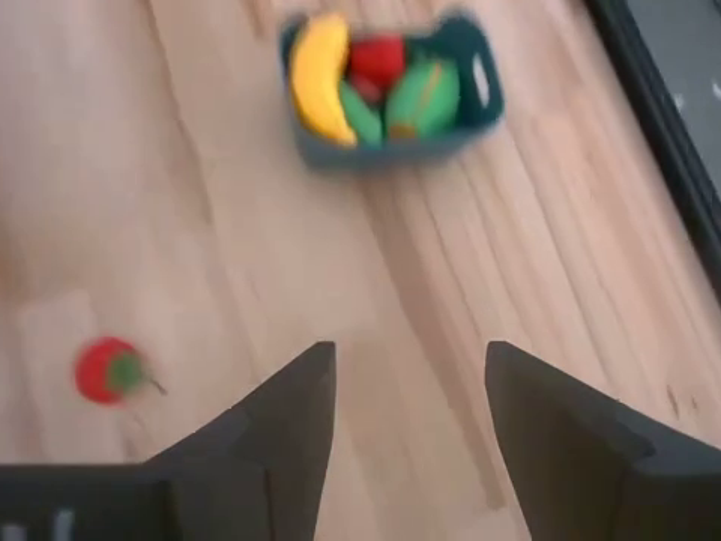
**Question:** Where along the depth axis is the tub at (397, 148), counting from the camera in cm? No need to be exact.
**Answer:** ~35 cm.

**Question:** how far is the surface at (606, 59) from the tub at (397, 148) in real life
Measure in cm. No need to be exact.
**Answer:** ~26 cm.

**Question:** Tell me the distance from the viewpoint to the surface at (50, 259). Measure in cm. No need to be exact.
**Answer:** ~33 cm.

